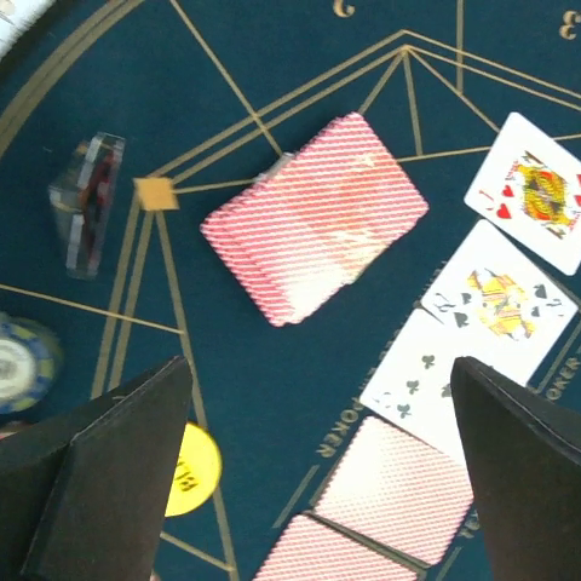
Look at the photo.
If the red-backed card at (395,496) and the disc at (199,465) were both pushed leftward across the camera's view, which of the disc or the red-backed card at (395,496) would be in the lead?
The disc
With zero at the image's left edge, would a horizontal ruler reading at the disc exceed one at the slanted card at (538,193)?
No
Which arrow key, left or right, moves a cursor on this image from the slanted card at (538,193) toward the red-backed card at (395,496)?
Left
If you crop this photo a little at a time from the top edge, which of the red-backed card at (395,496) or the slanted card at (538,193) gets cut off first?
The slanted card
